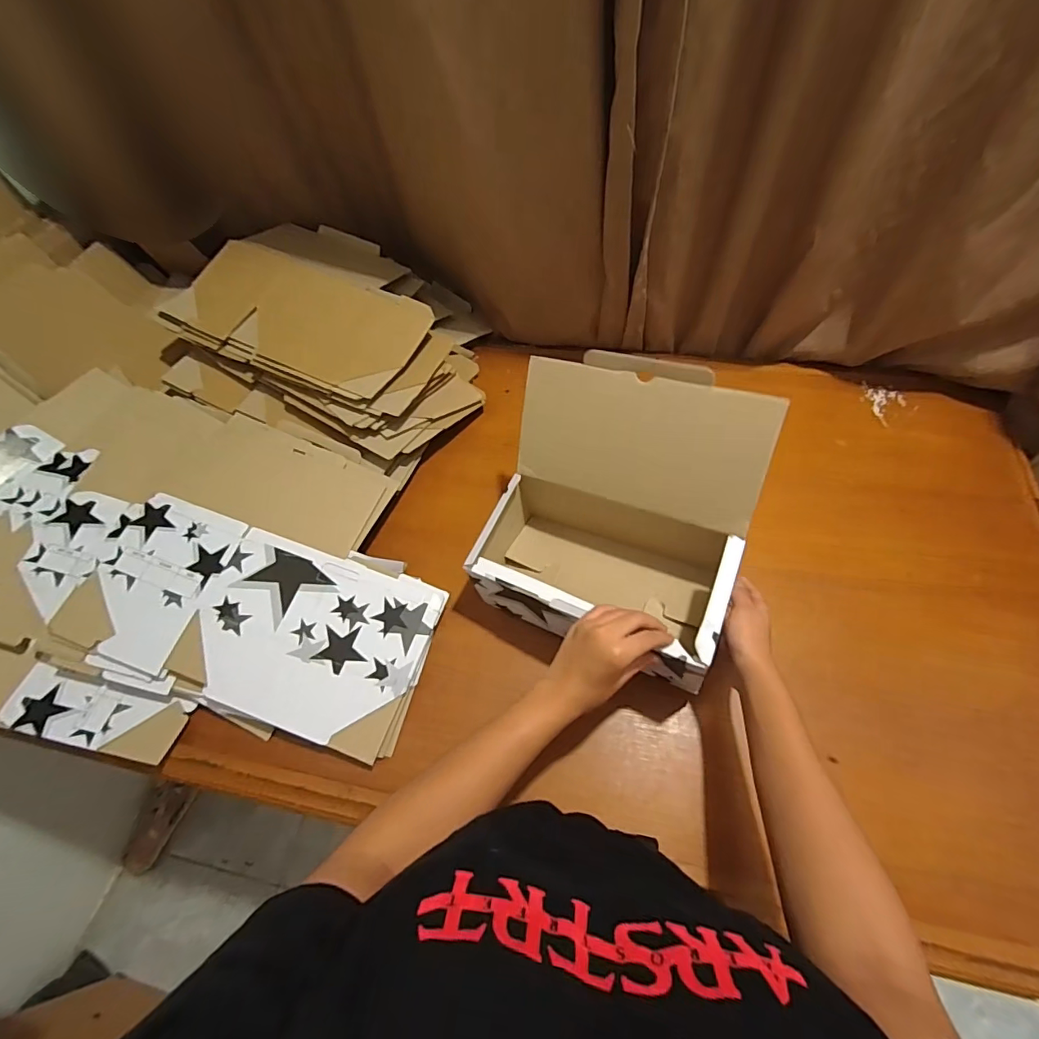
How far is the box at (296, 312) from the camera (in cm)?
76.5
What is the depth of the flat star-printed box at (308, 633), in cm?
60.4
